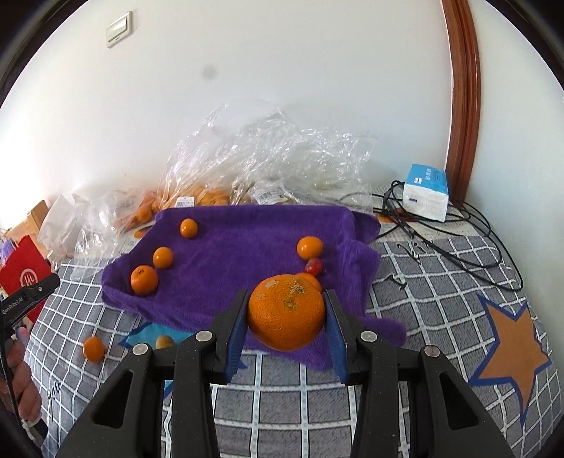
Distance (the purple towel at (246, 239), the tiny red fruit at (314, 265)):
127mm.
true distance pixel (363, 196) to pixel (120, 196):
526mm.
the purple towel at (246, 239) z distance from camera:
331mm.
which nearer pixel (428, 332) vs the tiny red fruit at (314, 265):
Pixel (428, 332).
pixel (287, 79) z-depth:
350mm.
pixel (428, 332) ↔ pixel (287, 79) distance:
474mm.
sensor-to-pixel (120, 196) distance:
383mm.
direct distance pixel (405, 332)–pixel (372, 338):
122mm.
